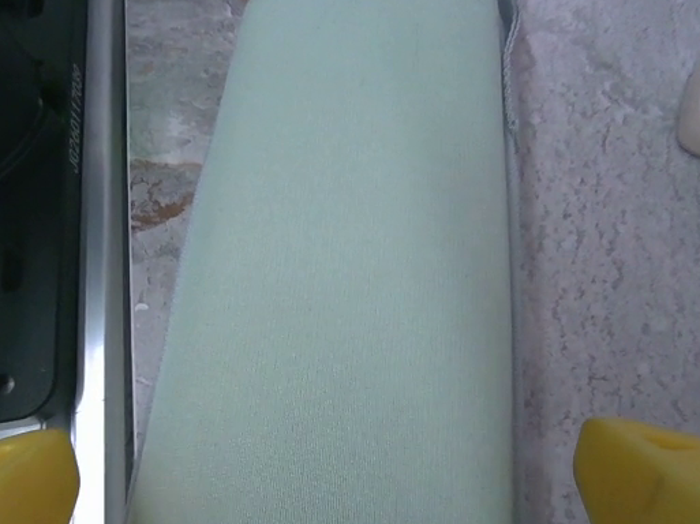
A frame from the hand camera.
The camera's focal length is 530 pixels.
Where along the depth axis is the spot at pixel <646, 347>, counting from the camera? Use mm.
143 mm from the camera.

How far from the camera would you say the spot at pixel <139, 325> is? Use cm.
Estimated at 15.1 cm.

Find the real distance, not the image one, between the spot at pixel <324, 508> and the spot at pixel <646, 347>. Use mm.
About 99 mm, straight-line.

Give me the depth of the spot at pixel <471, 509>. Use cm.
Roughly 8.9 cm from the viewpoint.

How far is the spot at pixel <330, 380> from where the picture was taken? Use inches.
Somewhere near 3.8 in.

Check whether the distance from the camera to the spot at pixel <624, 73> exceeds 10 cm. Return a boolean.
true

